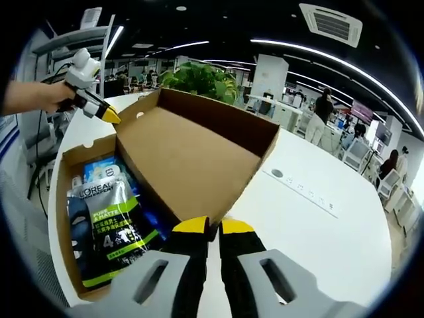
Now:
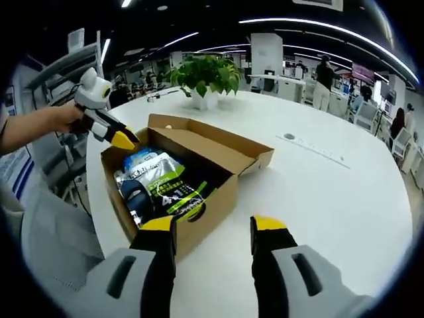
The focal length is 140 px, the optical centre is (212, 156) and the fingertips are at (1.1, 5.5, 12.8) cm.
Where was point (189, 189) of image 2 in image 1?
[136, 235]
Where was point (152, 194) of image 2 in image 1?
[95, 228]
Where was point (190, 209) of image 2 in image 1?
[132, 261]
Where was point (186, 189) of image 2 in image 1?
[132, 234]
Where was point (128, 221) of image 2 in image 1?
[67, 252]
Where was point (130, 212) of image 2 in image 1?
[71, 242]
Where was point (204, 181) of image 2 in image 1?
[155, 230]
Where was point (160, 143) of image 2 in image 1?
[123, 157]
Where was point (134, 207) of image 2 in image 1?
[76, 237]
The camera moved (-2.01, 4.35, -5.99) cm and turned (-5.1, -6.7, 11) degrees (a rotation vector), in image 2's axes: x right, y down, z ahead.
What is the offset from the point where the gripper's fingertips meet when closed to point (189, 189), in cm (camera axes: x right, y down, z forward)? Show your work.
In image 1: (136, 235)
Lens distortion: too large to triangulate
Depth ≈ 19.9 cm
Right of the camera ≈ -3.4 cm
Down from the camera ≈ 4.9 cm
Offset = (right, down, depth) − fingertips = (-3.4, 4.9, 19.9) − (1.1, 5.5, 12.8) = (-4.5, -0.6, 7.1) cm
Would closing now pinch that exact spot? no
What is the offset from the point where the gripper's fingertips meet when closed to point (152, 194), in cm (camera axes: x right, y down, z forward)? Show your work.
In image 1: (95, 228)
Lens distortion: too large to triangulate
Depth ≈ 18.8 cm
Right of the camera ≈ -8.9 cm
Down from the camera ≈ 5.6 cm
Offset = (right, down, depth) − fingertips = (-8.9, 5.6, 18.8) − (1.1, 5.5, 12.8) = (-10.0, 0.1, 6.0) cm
Would closing now pinch that exact spot? no
